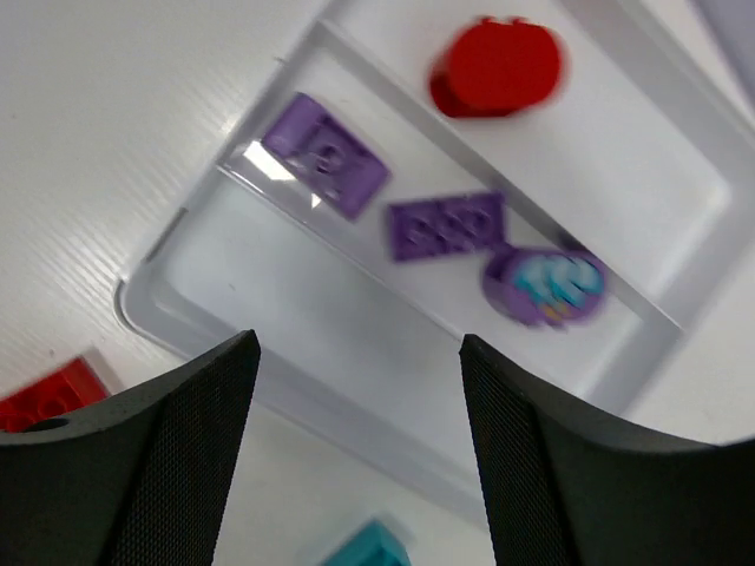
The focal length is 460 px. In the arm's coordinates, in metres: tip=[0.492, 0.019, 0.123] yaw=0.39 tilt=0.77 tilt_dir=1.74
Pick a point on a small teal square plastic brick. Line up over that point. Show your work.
Small teal square plastic brick: at (373, 547)
Going straight down, the gripper lands at: (324, 292)
Offset right in the image ~ 0.026 m
Offset up in the image ~ -0.152 m
Image right, in the arm's axes = (cos(yaw), sin(yaw)) = (cos(0.39), sin(0.39)) = (0.925, 0.380)
Image up, in the arm's axes = (-sin(yaw), cos(yaw)) = (-0.380, 0.925)
Move = offset right * image right + offset up * image up = 0.026 * (0.925, 0.380) + (-0.152) * (-0.380, 0.925) = (0.082, -0.131) m
New position = tip + move = (0.492, 0.019) + (0.082, -0.131) = (0.574, -0.112) m
Length of the move = sqrt(0.082**2 + (-0.131)**2) = 0.155 m
Lined up before moving (within 0.02 m)? 0.155 >= 0.02, so no
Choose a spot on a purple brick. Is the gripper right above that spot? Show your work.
Purple brick: at (319, 150)
Going straight down, the gripper lands at: (324, 292)
Offset right in the image ~ -0.005 m
Offset up in the image ~ 0.073 m
Image right, in the arm's axes = (cos(yaw), sin(yaw)) = (cos(0.39), sin(0.39)) = (0.925, 0.380)
Image up, in the arm's axes = (-sin(yaw), cos(yaw)) = (-0.380, 0.925)
Move = offset right * image right + offset up * image up = -0.005 * (0.925, 0.380) + 0.073 * (-0.380, 0.925) = (-0.032, 0.066) m
New position = tip + move = (0.492, 0.019) + (-0.032, 0.066) = (0.460, 0.085) m
Length of the move = sqrt((-0.032)**2 + 0.066**2) = 0.073 m
Lined up (within 0.02 m)? 0.073 >= 0.02, so no
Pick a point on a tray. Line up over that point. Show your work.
Tray: at (635, 168)
Going straight down, the gripper lands at: (324, 292)
Offset right in the image ~ 0.187 m
Offset up in the image ~ 0.073 m
Image right, in the arm's axes = (cos(yaw), sin(yaw)) = (cos(0.39), sin(0.39)) = (0.925, 0.380)
Image up, in the arm's axes = (-sin(yaw), cos(yaw)) = (-0.380, 0.925)
Move = offset right * image right + offset up * image up = 0.187 * (0.925, 0.380) + 0.073 * (-0.380, 0.925) = (0.145, 0.139) m
New position = tip + move = (0.492, 0.019) + (0.145, 0.139) = (0.637, 0.158) m
Length of the move = sqrt(0.145**2 + 0.139**2) = 0.201 m
Lined up before moving (within 0.02 m)? 0.201 >= 0.02, so no
